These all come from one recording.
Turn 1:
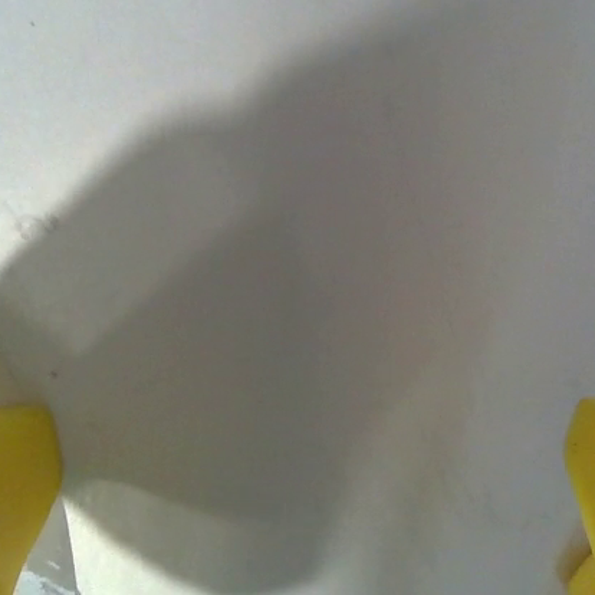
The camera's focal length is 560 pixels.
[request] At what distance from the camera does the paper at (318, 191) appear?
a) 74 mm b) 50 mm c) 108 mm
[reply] c
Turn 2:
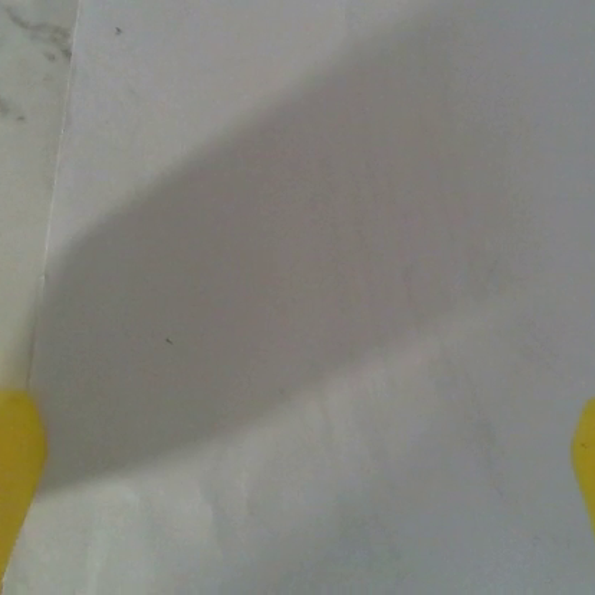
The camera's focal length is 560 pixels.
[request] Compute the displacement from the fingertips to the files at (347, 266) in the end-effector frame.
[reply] right by 8 mm, up by 11 mm, forward by 32 mm
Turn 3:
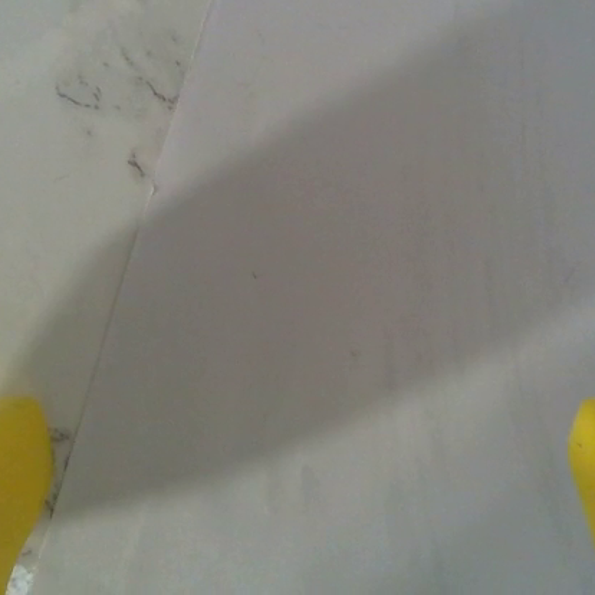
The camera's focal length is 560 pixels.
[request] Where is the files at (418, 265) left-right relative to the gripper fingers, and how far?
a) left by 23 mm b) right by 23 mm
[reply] b
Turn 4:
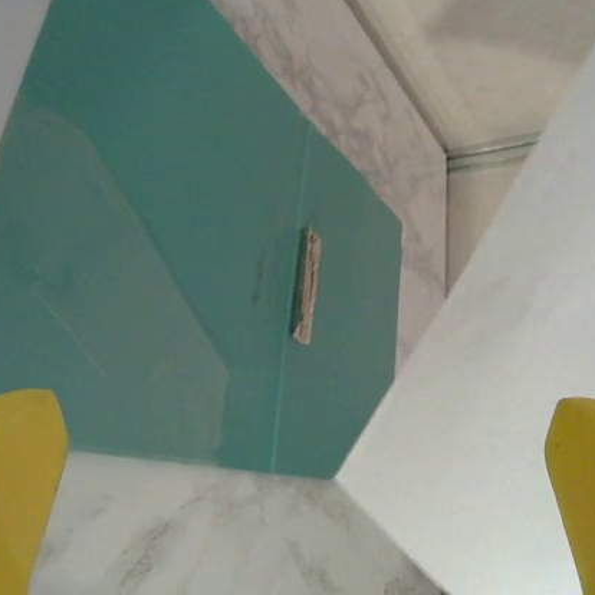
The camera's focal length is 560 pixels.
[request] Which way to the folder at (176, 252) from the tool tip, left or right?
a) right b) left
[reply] b
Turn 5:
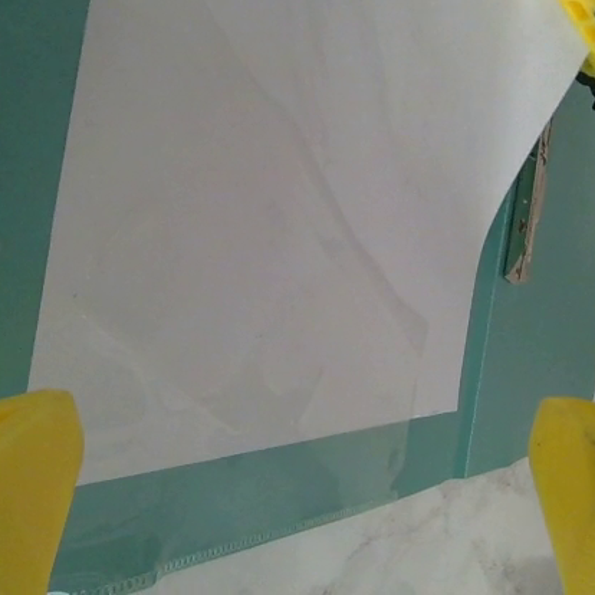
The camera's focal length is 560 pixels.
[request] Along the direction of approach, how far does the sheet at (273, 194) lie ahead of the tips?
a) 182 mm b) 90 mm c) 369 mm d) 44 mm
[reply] b
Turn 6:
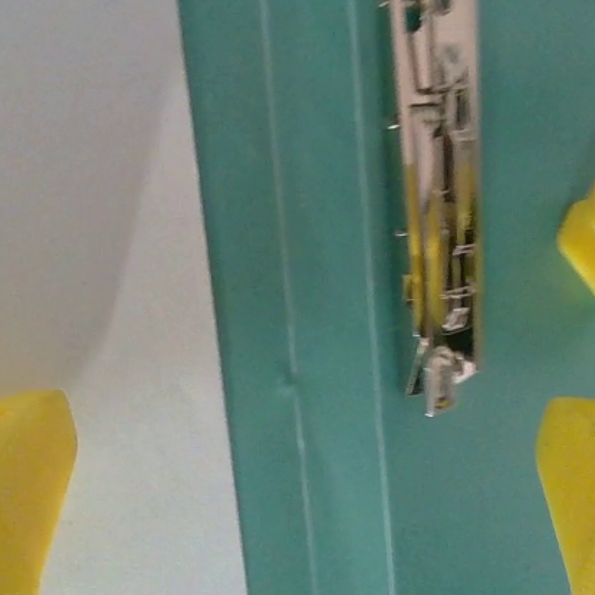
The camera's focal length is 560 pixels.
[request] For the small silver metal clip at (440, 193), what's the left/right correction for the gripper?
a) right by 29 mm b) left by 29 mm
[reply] a
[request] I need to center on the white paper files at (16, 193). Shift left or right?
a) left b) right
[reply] a
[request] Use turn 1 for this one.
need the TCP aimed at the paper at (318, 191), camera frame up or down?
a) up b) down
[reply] a
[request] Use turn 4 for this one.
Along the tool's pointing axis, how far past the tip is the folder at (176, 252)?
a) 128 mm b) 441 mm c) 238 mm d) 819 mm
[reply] c
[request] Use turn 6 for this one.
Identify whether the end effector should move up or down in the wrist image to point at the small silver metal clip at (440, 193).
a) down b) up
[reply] b
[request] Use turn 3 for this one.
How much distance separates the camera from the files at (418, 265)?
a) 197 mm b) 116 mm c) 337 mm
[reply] b
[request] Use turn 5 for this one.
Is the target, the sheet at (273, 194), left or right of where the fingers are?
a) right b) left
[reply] b
